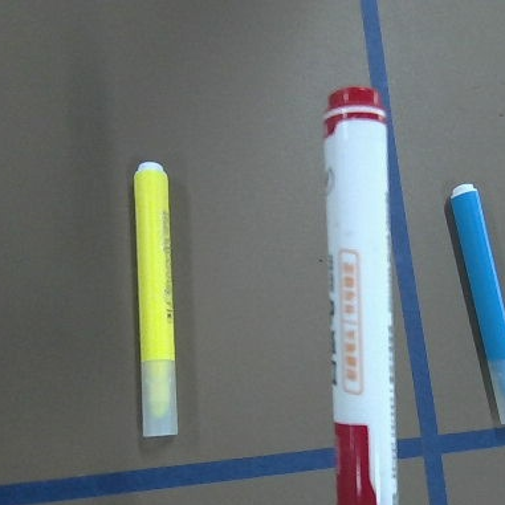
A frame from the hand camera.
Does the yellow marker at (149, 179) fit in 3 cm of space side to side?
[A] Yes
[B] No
[A]
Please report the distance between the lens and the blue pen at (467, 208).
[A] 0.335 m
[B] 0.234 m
[A]
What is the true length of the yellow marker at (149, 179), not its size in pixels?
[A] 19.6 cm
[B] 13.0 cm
[B]
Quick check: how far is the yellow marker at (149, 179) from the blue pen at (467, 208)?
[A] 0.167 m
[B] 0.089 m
[A]
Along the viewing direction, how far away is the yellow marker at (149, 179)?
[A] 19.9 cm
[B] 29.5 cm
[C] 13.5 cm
[B]
